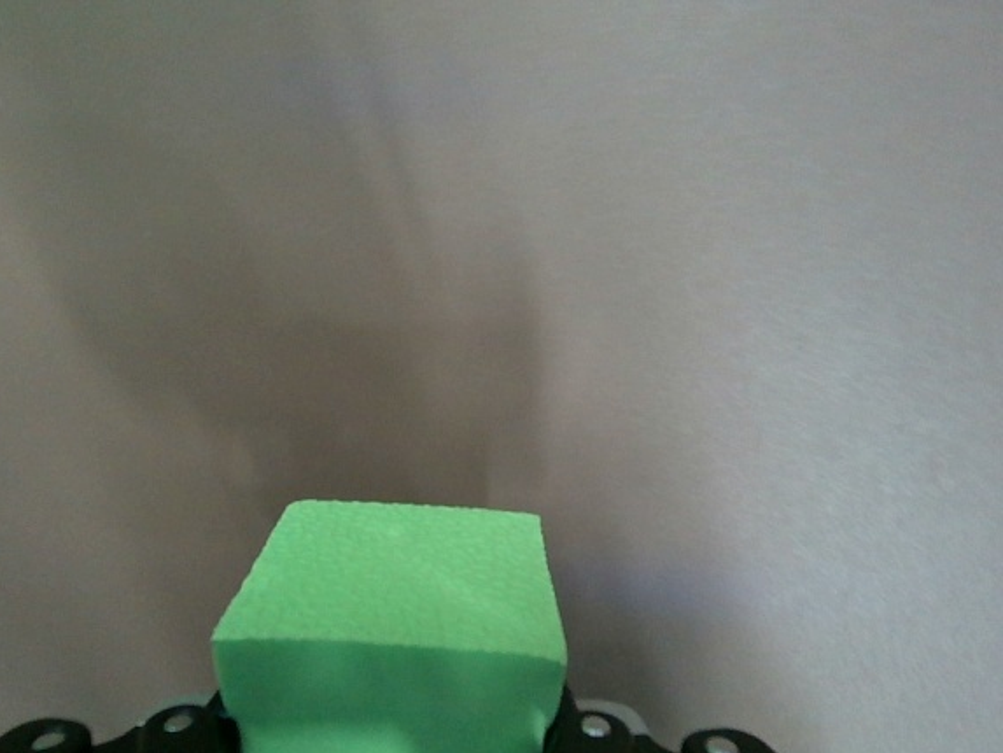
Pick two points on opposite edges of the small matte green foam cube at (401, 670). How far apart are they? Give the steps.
Physical size: about 5.8 cm
Edges: (217, 670), (564, 670)
Apparent size = 564 - 217 = 347 px
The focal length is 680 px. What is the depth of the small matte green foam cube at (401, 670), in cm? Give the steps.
Depth = focal length * physical size / apparent size = 680 * 5.8 / 347 = 11.4 cm
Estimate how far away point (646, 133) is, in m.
0.170
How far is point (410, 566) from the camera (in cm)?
13.3
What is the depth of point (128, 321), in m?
0.215
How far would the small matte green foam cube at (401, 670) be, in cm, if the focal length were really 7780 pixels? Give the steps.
Depth = focal length * physical size / apparent size = 7780 * 5.8 / 347 = 130.0 cm
